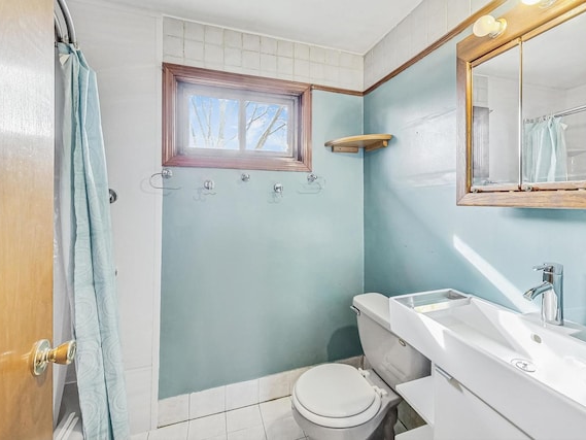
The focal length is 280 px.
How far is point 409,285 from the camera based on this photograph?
163cm

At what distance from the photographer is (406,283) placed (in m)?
1.65

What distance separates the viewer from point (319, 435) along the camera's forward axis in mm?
1206

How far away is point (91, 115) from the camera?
1.20 meters

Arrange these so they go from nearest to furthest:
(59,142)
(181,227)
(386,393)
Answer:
1. (59,142)
2. (386,393)
3. (181,227)

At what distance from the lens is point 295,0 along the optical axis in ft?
4.79

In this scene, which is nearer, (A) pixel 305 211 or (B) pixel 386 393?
(B) pixel 386 393

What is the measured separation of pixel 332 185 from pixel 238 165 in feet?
2.16

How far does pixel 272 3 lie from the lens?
1.48 m

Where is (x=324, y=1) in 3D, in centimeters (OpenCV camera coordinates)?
(16, -114, 147)

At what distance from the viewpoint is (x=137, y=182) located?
153cm

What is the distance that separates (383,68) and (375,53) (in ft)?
0.54

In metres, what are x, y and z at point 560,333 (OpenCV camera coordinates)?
(0.80, 0.34, 0.87)

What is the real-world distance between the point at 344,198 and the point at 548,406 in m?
1.49

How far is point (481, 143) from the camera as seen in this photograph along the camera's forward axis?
3.70ft

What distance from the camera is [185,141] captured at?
1.69m

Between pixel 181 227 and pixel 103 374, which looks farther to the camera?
pixel 181 227

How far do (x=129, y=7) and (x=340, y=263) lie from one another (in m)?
1.97

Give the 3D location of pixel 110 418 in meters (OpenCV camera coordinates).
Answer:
(-0.79, 0.86, 1.18)

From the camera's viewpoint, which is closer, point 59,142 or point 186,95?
point 59,142

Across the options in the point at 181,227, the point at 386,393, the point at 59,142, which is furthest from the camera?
the point at 181,227

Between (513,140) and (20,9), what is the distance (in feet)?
4.64

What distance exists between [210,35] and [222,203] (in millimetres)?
1005
